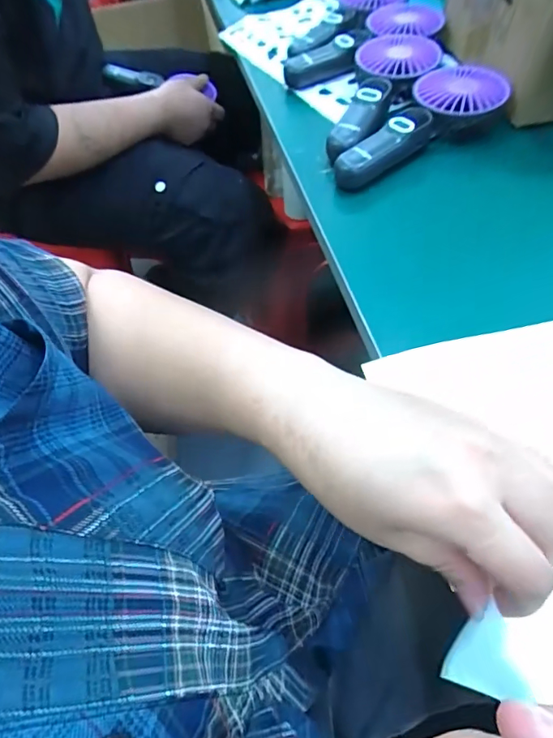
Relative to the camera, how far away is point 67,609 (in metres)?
0.144

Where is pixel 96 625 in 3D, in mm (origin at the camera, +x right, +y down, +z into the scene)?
(-59, 84, 150)

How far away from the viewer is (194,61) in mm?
863

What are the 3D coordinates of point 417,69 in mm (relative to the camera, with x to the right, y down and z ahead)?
(132, -282, 429)

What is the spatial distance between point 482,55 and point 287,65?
0.195 metres

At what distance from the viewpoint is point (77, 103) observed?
0.649m

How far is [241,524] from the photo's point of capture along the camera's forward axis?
0.360 m

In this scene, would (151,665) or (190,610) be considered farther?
(190,610)

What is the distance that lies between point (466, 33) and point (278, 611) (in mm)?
549

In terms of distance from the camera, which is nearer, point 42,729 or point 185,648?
point 42,729

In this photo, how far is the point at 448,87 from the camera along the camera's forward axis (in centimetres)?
42.1

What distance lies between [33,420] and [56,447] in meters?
0.016

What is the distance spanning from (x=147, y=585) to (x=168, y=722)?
0.143ft

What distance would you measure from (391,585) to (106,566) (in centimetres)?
25.7

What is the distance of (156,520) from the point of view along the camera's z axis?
0.611 ft

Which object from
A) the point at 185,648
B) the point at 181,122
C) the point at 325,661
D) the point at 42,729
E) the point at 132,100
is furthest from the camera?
the point at 181,122

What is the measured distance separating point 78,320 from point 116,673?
0.624 ft

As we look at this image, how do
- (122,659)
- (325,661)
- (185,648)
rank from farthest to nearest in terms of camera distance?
1. (325,661)
2. (185,648)
3. (122,659)

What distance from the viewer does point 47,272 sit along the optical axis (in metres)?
0.267

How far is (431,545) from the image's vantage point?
205 mm

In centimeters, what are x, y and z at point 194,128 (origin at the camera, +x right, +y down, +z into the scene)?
(-13.5, -39.5, 75.0)

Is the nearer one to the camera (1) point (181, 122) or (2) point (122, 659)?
(2) point (122, 659)

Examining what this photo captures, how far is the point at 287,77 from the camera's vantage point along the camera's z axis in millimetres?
492
